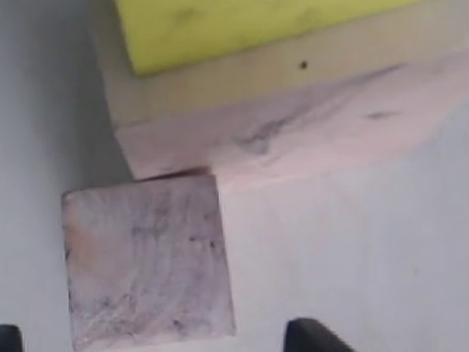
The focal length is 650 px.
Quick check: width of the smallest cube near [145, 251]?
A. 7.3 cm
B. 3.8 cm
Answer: B. 3.8 cm
